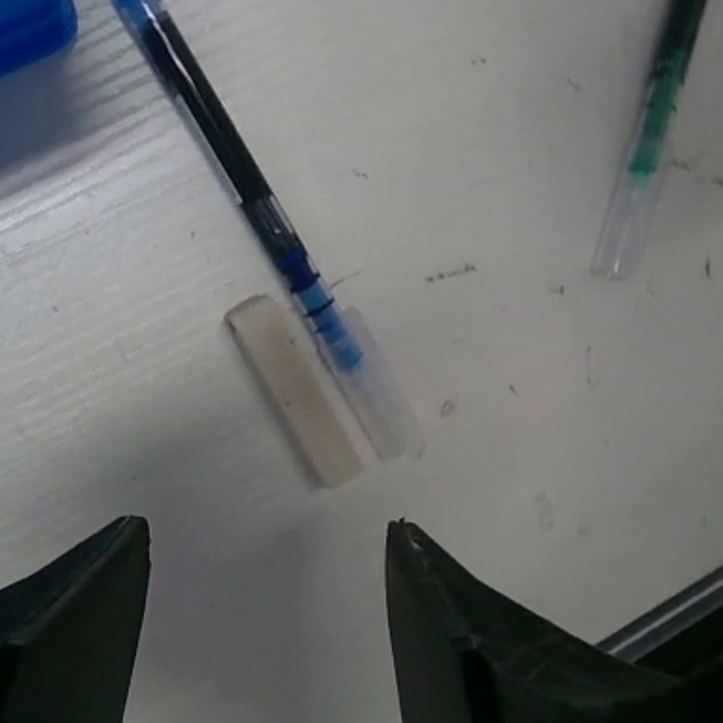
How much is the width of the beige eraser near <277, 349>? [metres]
0.015 metres
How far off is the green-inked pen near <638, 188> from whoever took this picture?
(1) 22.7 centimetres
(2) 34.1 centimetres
(1) 22.7 centimetres
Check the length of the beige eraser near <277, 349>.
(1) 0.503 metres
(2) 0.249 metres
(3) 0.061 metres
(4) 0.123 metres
(3) 0.061 metres
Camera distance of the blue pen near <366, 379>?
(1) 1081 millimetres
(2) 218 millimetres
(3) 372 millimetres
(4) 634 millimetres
(2) 218 millimetres
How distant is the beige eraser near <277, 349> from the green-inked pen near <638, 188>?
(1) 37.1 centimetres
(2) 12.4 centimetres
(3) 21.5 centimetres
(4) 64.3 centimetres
(2) 12.4 centimetres
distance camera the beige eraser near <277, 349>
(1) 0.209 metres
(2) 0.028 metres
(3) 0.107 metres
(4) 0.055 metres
(1) 0.209 metres
